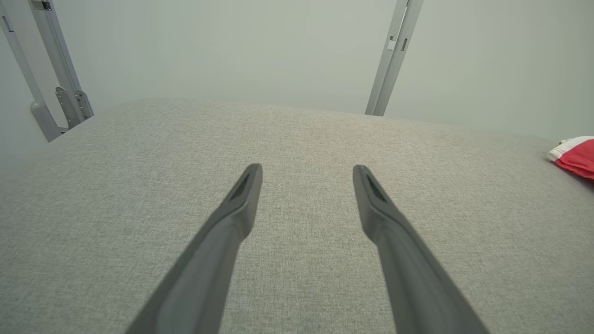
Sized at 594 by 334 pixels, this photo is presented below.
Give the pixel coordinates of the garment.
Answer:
(575, 156)

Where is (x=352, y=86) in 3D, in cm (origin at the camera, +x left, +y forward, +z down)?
(-18.0, 74.0, -23.8)

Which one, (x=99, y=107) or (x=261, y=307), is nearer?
(x=261, y=307)

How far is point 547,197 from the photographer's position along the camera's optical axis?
0.965ft

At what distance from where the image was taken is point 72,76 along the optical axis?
2.269 feet

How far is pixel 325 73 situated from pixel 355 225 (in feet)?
1.96

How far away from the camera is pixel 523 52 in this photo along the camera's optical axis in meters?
0.69

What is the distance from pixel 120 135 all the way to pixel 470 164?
514 millimetres

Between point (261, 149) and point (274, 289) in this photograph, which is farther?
point (261, 149)

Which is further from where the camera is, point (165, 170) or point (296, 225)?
point (165, 170)

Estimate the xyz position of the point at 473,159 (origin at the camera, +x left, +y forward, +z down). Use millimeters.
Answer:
(-280, 353, 1)

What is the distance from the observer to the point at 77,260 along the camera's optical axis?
167 mm

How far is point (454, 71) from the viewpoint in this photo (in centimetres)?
72.2

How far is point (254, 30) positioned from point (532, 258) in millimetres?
733

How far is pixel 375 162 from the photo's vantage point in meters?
0.31

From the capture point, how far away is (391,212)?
7.6cm

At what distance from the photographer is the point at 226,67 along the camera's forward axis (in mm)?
700

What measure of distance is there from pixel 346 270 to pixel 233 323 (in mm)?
94
